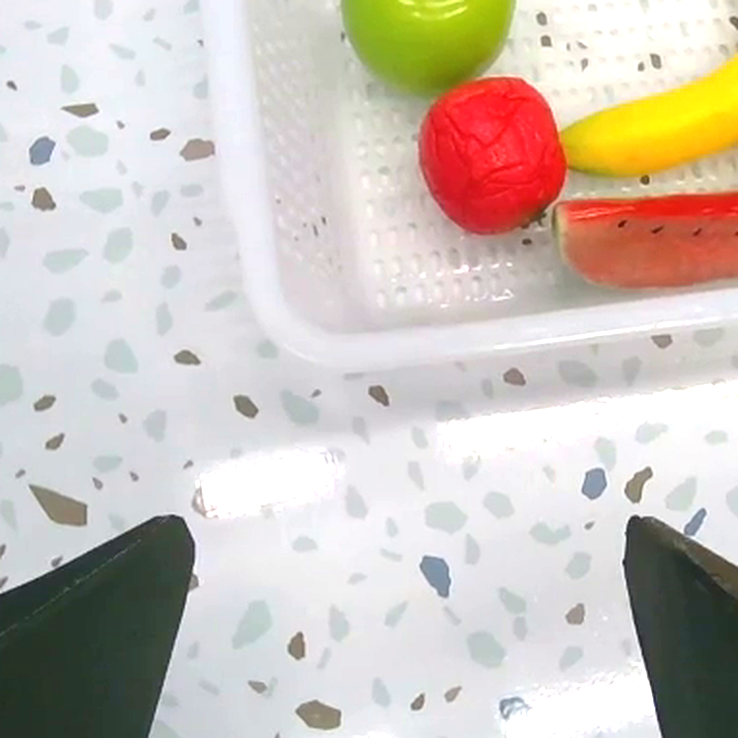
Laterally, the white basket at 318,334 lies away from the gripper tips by 36 mm left.
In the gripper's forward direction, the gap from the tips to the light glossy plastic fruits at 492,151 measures 212 mm.
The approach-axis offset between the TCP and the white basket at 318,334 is 118 mm.
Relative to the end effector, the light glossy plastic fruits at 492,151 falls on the right.
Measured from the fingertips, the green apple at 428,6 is 262 mm away.
